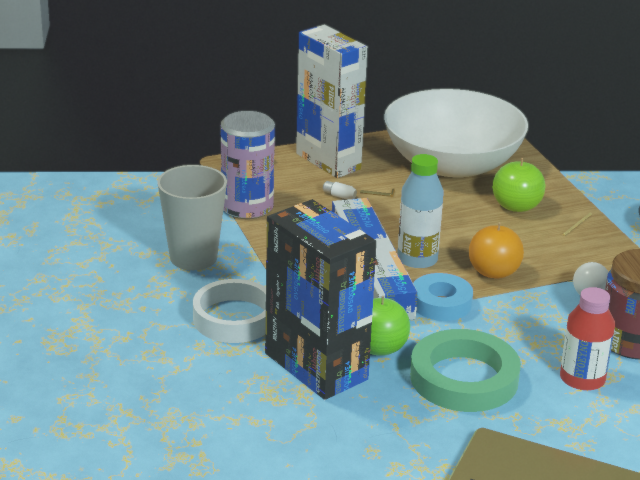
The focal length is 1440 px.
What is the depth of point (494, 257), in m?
1.664
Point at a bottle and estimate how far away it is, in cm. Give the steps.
Location: (588, 341)
Edge pixels: (581, 389), (596, 288)
Size in the image = sqrt((596 - 581)^2 + (389 - 288)^2) = 102 px
Physical size ≈ 11.1 cm
Depth = focal length * physical size / size in the image = 1440 * 11.1 / 102 = 156.7 cm
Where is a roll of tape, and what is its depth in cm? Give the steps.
Location: (446, 305)
Edge pixels: (417, 297), (472, 297)
Size in the image = 472 - 417 = 55 px
Physical size ≈ 6.3 cm
Depth = focal length * physical size / size in the image = 1440 * 6.3 / 55 = 164.9 cm
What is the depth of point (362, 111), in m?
1.872
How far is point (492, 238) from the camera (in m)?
1.670
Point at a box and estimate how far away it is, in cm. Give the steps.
Location: (331, 100)
Edge pixels: (329, 173), (333, 29)
Size in the image = sqrt((333 - 329)^2 + (173 - 29)^2) = 144 px
Physical size ≈ 18.9 cm
Depth = focal length * physical size / size in the image = 1440 * 18.9 / 144 = 189.0 cm
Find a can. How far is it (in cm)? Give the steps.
Location: (248, 164)
Edge pixels: (248, 111), (248, 218)
Size in the image = 218 - 111 = 107 px
Physical size ≈ 13.3 cm
Depth = focal length * physical size / size in the image = 1440 * 13.3 / 107 = 179.0 cm
